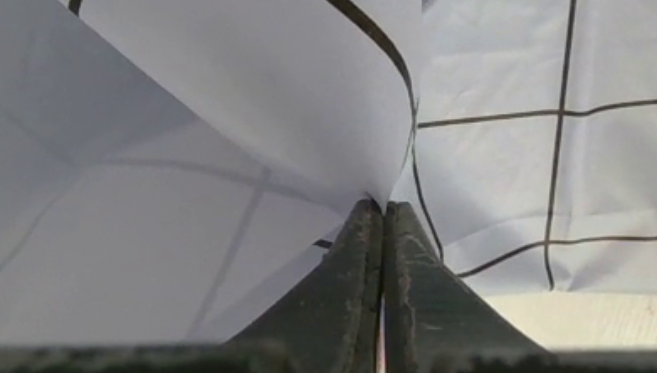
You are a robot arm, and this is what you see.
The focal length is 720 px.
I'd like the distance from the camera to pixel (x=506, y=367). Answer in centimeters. approx. 3.3 cm
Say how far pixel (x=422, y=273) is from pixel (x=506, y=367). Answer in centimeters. approx. 6.8 cm
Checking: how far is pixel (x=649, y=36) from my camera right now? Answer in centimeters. approx. 35.8 cm
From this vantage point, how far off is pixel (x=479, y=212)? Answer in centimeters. approx. 39.2 cm
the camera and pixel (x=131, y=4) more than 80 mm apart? yes
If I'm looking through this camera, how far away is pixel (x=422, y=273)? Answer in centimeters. approx. 10.1 cm
